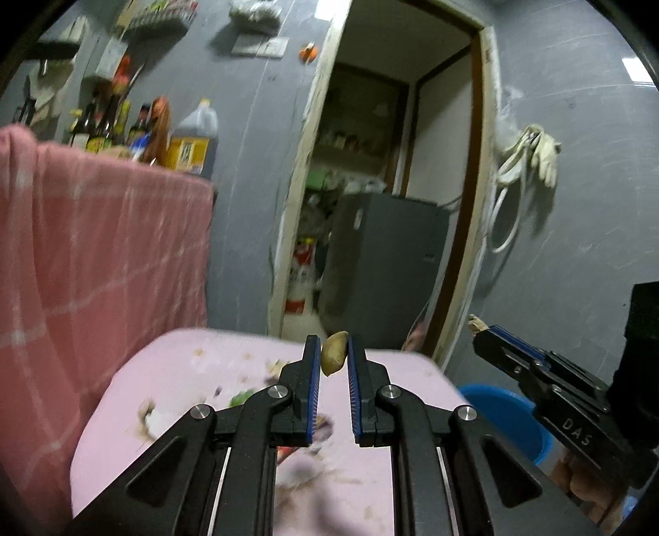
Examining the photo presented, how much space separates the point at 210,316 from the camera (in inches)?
29.06

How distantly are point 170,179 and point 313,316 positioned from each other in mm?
1477

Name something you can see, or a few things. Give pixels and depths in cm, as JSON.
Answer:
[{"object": "smooth yellowish scrap", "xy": [333, 353], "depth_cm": 11.6}]

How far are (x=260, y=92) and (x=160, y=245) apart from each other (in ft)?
1.844

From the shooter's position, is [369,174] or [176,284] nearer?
[176,284]

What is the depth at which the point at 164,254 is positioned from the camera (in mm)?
357

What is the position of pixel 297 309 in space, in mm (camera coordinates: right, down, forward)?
(-233, 220, 1721)

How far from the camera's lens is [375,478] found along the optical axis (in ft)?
0.540

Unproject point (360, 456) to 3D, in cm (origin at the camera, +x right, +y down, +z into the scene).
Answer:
(2.8, 16.7, 19.2)

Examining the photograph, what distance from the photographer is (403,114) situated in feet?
5.849

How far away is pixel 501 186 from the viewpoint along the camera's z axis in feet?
2.329

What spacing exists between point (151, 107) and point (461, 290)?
1292 mm

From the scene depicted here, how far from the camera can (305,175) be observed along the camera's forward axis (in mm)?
726

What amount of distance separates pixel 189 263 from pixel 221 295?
0.254m

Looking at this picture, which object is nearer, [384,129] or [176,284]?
[176,284]

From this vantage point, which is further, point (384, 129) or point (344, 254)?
point (384, 129)

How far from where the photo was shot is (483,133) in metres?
0.794

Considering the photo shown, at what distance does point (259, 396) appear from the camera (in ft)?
0.247
